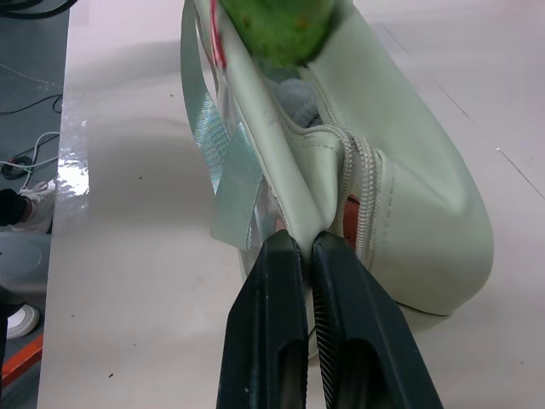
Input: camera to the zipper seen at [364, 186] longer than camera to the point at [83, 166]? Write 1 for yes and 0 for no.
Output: 0
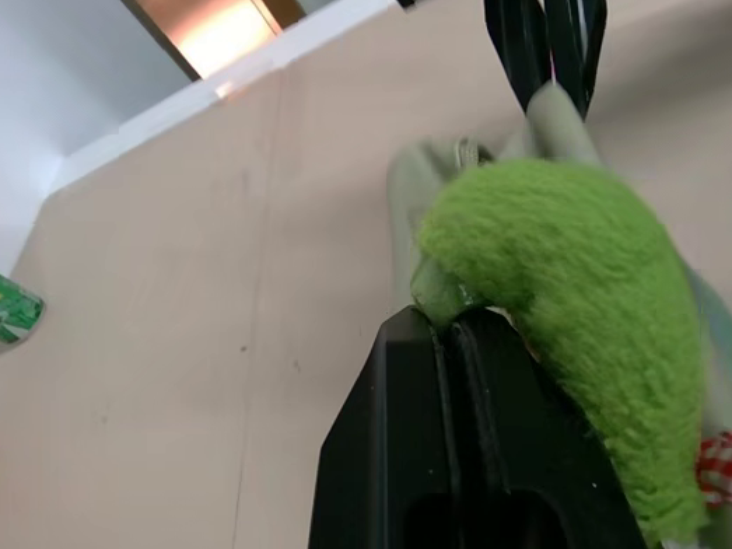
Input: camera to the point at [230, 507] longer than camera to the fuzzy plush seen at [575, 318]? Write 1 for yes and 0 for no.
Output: 1
